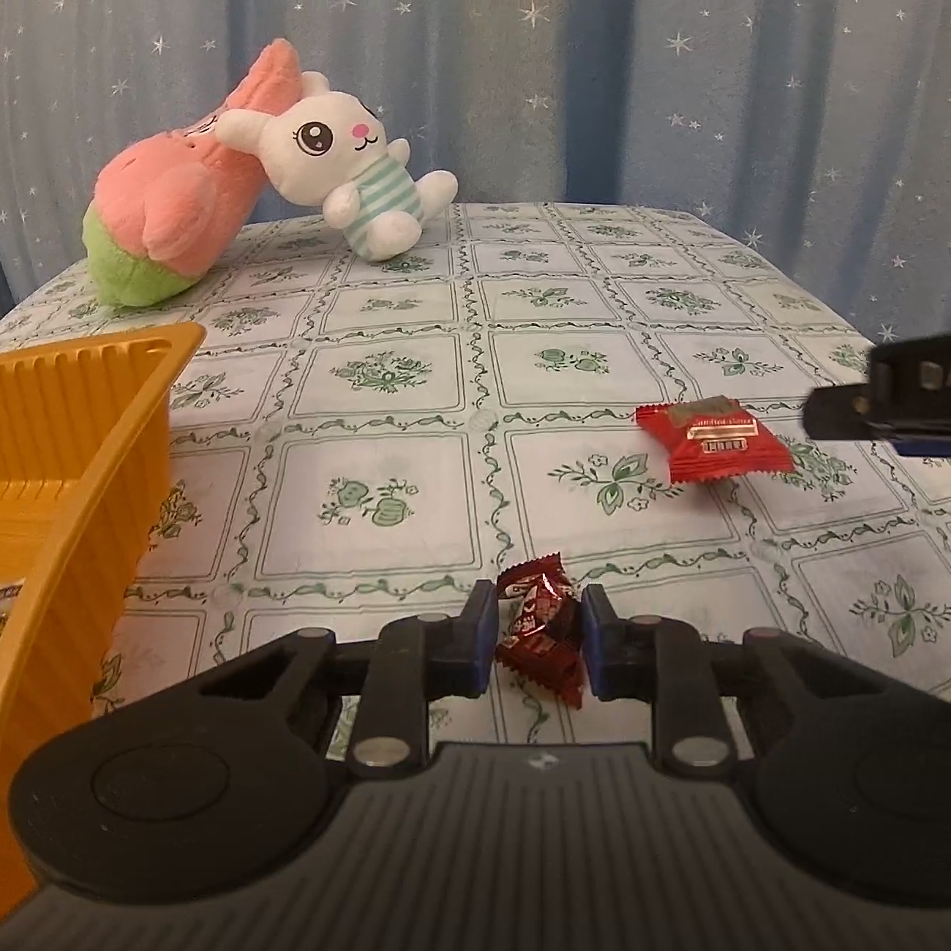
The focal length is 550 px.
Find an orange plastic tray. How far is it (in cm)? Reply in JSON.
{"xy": [71, 467], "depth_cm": 18.7}
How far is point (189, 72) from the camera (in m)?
0.491
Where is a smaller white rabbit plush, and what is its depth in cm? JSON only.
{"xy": [322, 153], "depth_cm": 31.9}
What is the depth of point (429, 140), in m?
0.591
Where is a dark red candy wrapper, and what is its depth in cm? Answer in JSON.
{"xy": [542, 641], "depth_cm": 13.7}
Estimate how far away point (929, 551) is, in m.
0.196
